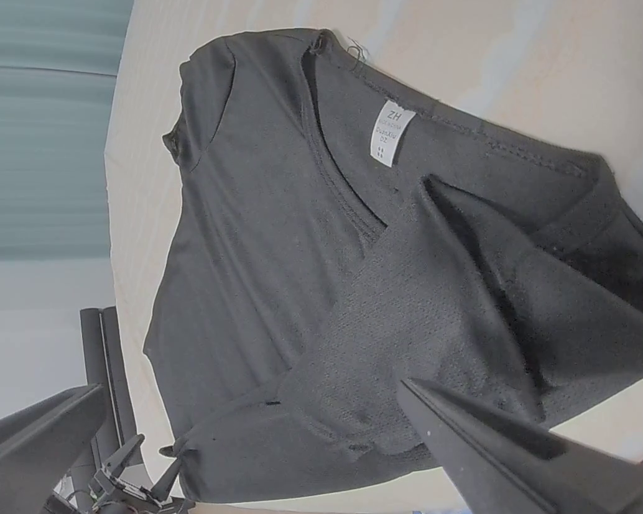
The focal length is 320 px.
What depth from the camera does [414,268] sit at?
155 mm

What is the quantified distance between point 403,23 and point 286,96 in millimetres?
95

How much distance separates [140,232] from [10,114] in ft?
4.560

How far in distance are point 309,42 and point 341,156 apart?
82 mm

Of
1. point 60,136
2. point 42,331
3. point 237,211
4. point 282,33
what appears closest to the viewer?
point 282,33

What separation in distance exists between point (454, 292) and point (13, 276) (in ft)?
8.950

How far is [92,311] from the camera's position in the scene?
1.953 meters

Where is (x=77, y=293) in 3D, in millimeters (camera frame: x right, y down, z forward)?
(-1823, 316, 1988)

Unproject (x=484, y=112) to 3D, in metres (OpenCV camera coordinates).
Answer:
(0.075, -0.061, 0.131)

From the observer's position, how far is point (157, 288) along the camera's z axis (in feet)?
1.753

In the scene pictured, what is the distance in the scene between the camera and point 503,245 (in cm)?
12.4

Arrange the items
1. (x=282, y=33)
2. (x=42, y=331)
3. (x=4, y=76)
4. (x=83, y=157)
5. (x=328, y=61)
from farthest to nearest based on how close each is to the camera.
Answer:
1. (x=42, y=331)
2. (x=83, y=157)
3. (x=4, y=76)
4. (x=282, y=33)
5. (x=328, y=61)

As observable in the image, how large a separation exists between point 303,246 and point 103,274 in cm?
266.0

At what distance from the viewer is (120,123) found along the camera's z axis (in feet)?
2.934

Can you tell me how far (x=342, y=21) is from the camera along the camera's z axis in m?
0.179

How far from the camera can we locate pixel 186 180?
0.359 m

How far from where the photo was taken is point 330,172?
0.197m

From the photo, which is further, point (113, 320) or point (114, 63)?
point (113, 320)

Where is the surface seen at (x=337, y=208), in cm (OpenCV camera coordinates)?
(1.0, -2.9, 19.6)

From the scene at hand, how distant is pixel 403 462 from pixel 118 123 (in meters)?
1.244

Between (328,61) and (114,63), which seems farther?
(114,63)

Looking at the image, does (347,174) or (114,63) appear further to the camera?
(114,63)

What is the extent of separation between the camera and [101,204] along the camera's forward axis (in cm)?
183.3
